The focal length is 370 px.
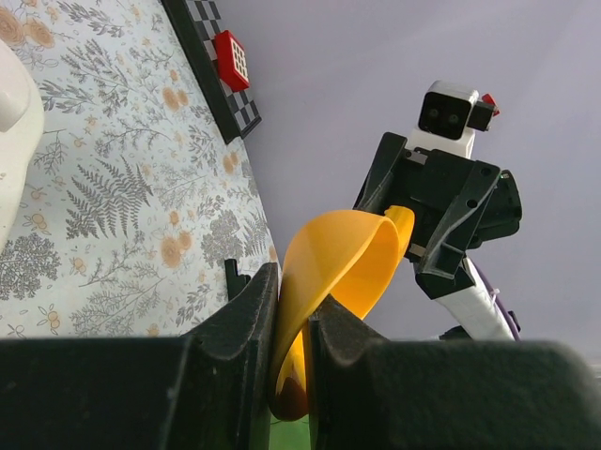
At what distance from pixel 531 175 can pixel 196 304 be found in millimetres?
713

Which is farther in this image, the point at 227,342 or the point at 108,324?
the point at 108,324

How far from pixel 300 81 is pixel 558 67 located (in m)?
0.516

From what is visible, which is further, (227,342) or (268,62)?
(268,62)

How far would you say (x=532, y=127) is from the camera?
0.739 meters

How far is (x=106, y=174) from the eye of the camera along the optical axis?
45.1 cm

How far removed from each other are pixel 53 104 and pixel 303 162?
564 mm

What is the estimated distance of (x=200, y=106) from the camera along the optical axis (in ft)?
2.305

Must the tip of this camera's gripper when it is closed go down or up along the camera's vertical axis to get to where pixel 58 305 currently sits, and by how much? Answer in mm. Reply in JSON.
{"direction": "down", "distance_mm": 57}

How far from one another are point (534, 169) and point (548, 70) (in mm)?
191

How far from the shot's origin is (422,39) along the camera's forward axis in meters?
0.756

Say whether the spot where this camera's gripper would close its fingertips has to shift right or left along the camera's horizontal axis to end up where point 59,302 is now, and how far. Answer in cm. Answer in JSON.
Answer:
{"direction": "left", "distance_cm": 22.9}

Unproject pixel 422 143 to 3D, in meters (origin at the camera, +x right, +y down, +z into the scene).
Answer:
(0.123, -0.081, 0.349)

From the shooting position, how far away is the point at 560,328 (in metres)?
0.826

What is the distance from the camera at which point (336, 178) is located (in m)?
0.874

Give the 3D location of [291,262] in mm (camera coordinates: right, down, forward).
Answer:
(-1, 12, 135)

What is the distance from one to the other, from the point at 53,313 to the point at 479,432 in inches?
16.19

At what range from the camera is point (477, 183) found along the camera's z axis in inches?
11.59

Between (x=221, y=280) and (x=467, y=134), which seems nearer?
(x=467, y=134)

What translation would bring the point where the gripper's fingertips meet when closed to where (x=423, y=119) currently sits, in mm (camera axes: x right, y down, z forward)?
(123, -120, 194)

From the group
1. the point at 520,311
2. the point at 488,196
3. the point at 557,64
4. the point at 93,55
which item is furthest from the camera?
the point at 520,311

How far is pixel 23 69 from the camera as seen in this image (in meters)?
0.253

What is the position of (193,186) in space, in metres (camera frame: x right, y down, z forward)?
(-0.168, -0.072, 0.624)

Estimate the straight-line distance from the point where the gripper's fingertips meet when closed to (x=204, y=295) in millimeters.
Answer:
469

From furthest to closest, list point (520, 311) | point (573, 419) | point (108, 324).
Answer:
point (520, 311), point (108, 324), point (573, 419)

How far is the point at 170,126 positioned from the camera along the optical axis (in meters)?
0.598
